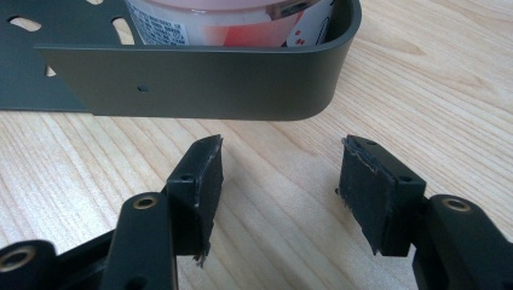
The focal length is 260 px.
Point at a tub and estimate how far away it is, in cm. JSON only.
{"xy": [231, 18], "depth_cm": 8.5}
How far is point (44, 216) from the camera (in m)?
0.10
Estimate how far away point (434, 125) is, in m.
0.12
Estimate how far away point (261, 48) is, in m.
0.09
